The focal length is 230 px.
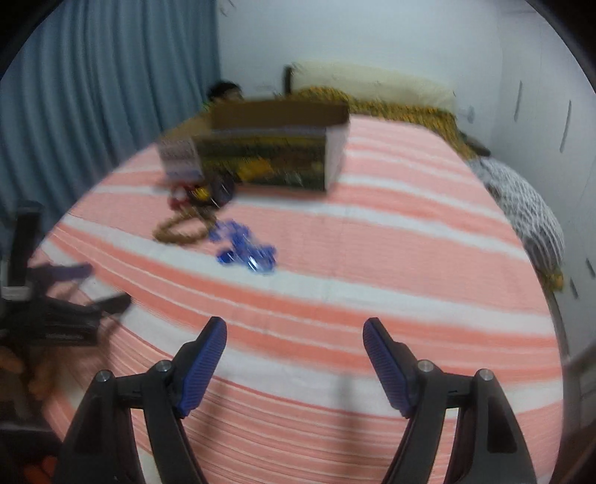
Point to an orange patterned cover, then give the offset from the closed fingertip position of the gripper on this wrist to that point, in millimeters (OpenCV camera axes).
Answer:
(402, 108), offset (1007, -1410, 1471)

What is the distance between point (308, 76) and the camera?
5.585ft

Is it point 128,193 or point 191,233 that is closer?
point 191,233

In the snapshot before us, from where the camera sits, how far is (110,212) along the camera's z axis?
0.987 feet

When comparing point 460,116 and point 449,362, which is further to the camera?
point 460,116

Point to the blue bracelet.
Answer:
(246, 253)

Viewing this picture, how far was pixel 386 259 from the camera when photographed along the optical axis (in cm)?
20.5

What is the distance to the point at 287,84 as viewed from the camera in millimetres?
1891

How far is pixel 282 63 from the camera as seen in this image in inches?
69.19

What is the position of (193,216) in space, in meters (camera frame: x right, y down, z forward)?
(-0.125, -0.052, 0.263)

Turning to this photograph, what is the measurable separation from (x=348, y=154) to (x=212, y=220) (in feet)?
0.89

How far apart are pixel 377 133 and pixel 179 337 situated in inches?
22.51

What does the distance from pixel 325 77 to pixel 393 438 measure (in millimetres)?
2423

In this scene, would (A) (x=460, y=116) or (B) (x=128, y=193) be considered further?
(A) (x=460, y=116)

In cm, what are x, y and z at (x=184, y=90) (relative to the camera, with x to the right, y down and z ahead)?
(-91.5, -140.3, 137.3)

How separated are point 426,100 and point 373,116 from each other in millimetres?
669

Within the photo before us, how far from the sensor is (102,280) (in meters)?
0.20

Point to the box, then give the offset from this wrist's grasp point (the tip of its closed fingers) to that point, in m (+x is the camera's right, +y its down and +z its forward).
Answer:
(268, 156), offset (-0.032, -0.162, 0.136)

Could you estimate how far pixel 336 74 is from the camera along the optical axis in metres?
1.63

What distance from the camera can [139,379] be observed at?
0.210 feet
